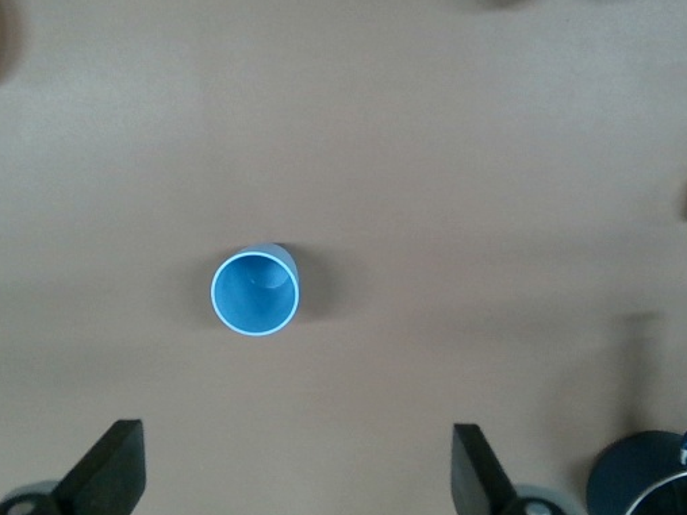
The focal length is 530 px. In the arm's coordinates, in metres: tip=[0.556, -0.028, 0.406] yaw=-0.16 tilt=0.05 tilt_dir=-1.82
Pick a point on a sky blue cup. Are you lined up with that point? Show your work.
Sky blue cup: pixel (254, 287)
Going straight down, the gripper lands at: (325, 239)
Gap right in the image ≈ -0.076 m
Gap up in the image ≈ -0.050 m
Image right, in the arm's axes = (cos(yaw), sin(yaw)) = (cos(-0.16), sin(-0.16)) = (0.987, -0.159)
Image up, in the arm's axes = (-sin(yaw), cos(yaw)) = (0.159, 0.987)
Move = gap right · image right + gap up · image up = -0.076 · (0.987, -0.159) + (-0.050) · (0.159, 0.987) = (-0.083, -0.037) m
New position = tip + move = (0.556, -0.028) + (-0.083, -0.037) = (0.473, -0.065) m
Length of the move = √((-0.083)² + (-0.037)²) = 0.091 m
Lined up (within 0.02 m)? 0.091 ≥ 0.02, so no
